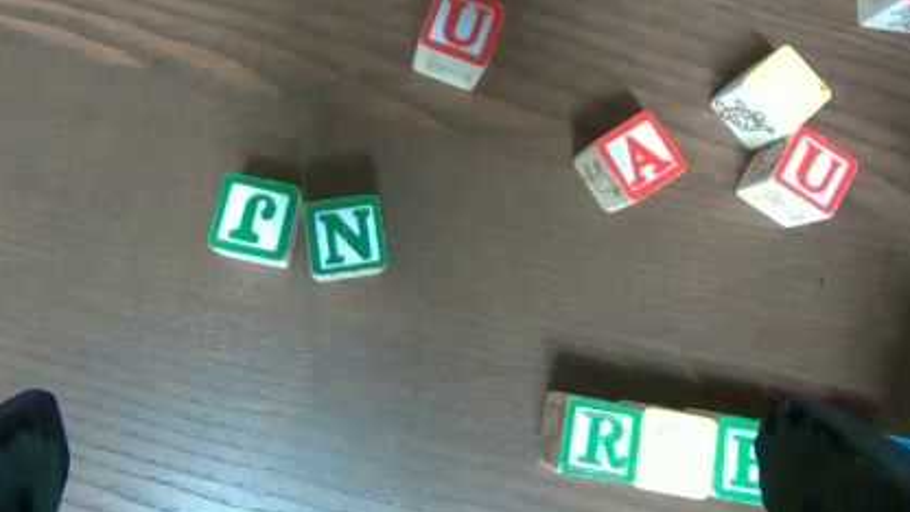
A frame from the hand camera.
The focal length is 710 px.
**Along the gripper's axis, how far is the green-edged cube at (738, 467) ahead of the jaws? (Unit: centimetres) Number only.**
12.4

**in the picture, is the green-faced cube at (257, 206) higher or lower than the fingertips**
higher

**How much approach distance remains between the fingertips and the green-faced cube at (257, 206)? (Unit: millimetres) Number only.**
170

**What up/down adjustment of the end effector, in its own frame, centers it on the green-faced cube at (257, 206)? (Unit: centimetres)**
5.6 down

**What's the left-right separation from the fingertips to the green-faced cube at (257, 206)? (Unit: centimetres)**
5.6 to the left

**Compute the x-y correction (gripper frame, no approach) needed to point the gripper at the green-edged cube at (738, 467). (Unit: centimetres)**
12.8 to the right; 14.4 down

